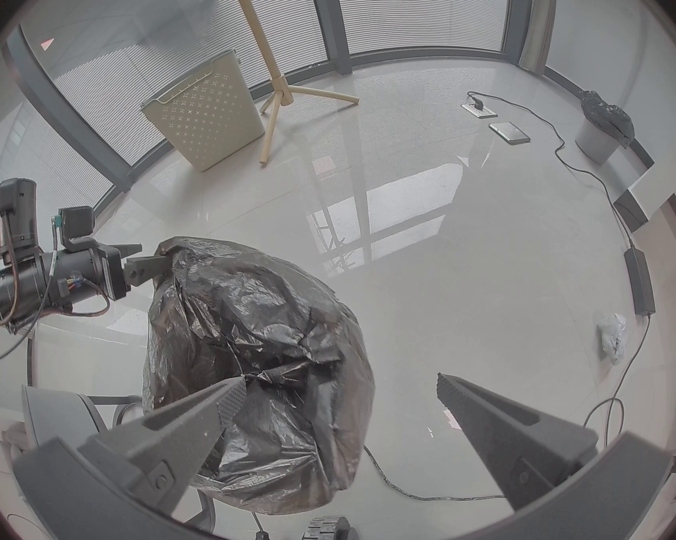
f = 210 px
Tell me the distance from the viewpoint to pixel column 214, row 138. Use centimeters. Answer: 61.8 centimeters.
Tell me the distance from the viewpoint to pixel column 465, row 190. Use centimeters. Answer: 46.1 centimeters.
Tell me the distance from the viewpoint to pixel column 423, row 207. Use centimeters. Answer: 46.1 centimeters.
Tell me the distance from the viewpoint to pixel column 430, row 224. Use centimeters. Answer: 44.1 centimeters.
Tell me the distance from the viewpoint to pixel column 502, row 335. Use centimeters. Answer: 32.3 centimeters.
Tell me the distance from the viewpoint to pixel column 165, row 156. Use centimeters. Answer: 90.2 centimeters.
